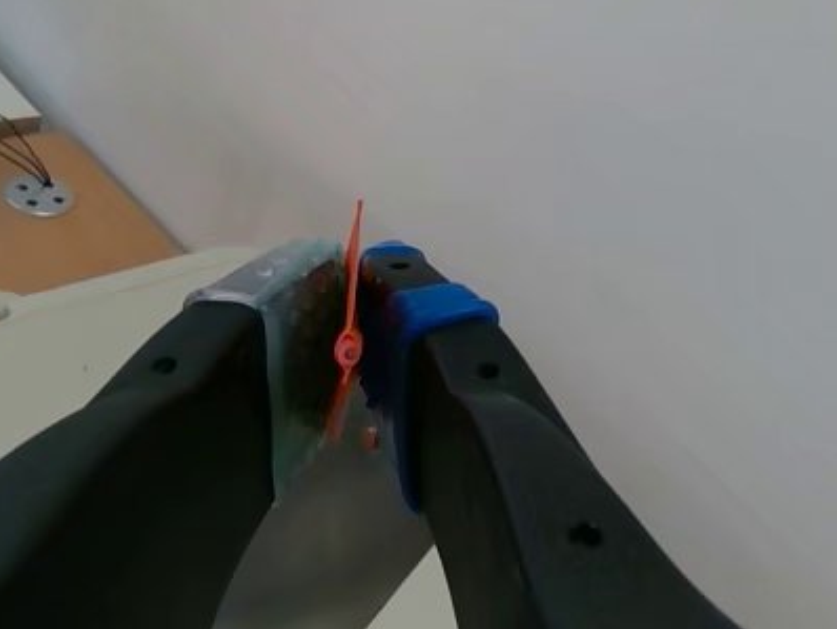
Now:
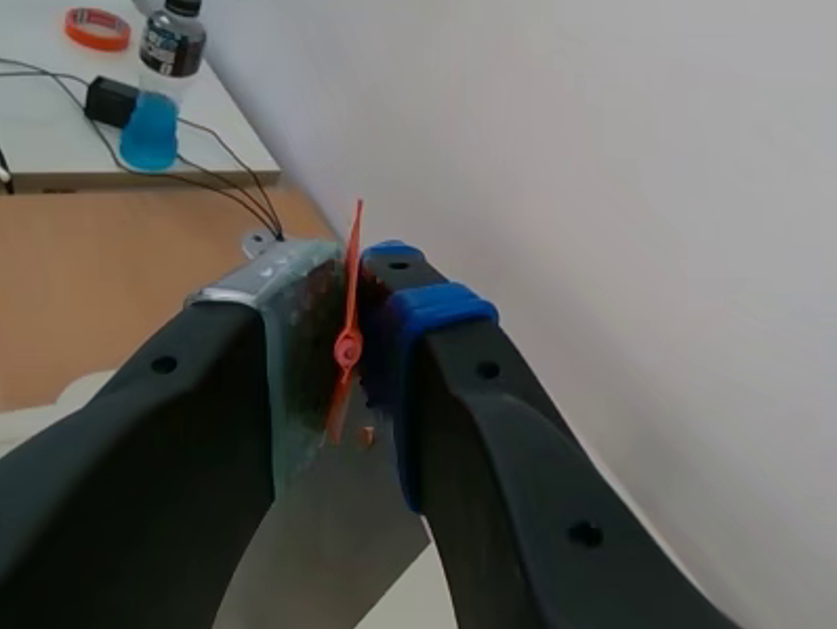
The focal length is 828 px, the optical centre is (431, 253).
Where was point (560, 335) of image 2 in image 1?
[336, 234]
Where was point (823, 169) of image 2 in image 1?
[536, 35]
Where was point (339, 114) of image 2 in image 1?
[91, 48]
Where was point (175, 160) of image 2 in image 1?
out of view
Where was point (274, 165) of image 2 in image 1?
[32, 110]
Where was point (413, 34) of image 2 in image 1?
out of view
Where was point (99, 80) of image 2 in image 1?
out of view
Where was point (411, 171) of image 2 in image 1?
[171, 96]
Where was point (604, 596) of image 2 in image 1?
on the gripper
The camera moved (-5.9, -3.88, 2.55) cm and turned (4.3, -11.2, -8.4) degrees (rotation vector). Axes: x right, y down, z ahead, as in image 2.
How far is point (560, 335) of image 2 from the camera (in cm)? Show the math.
Match in image 1: (336, 234)
Lens distortion: small
Without the rotation = (336, 234) rotated by (-4.3, 11.2, 8.4) degrees = (497, 294)
Disparity in x = 497 − 560 = -63 px
Pixels from centre = 497 − 431 = 66 px
Depth = (focal length × move right − pixels from centre × move ahead) ÷ disparity = (828 × (-5.9) − 66 × 2.55) ÷ (-63) = (-4885.2 − 168.3) ÷ (-63) = -5053.5 ÷ (-63) = 80.2 cm
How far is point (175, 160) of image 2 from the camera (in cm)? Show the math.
Match in image 1: out of view, so can't triangulate
Depth ≈ 101.8 cm
